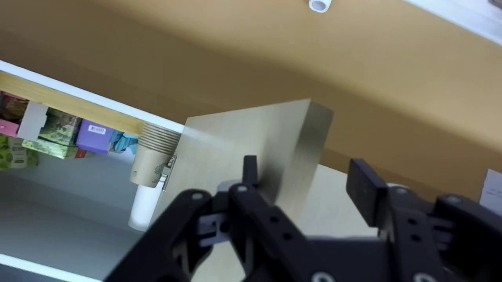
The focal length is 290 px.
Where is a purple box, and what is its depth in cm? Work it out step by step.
Position in the image: (95, 133)
Endpoints: (79, 133), (110, 141)
Size in pixels = sqrt((110 - 79)^2 + (141 - 133)^2) = 32 px
Physical size: about 6.6 cm
Distance = focal length * physical size / size in pixels = 290 * 6.6 / 32 = 59.8 cm
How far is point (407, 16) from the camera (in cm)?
95.7
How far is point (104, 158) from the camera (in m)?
0.758
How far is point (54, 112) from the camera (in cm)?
60.2
